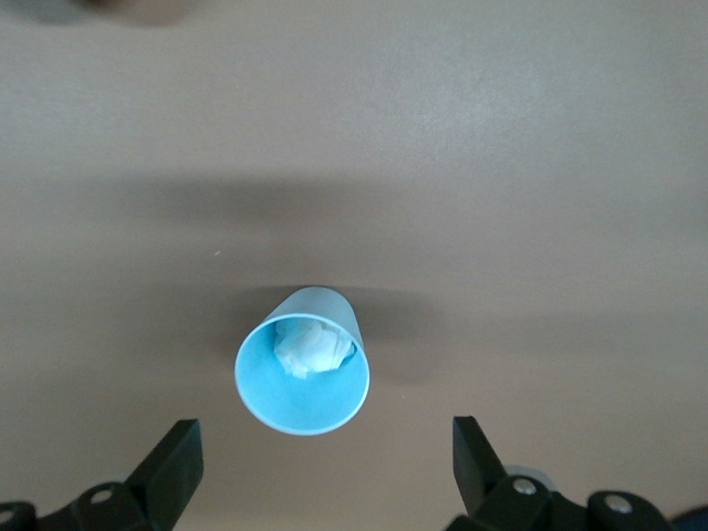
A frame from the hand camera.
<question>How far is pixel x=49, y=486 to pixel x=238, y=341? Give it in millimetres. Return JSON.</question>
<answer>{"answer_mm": 230}</answer>
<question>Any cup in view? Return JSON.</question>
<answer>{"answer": true}</answer>
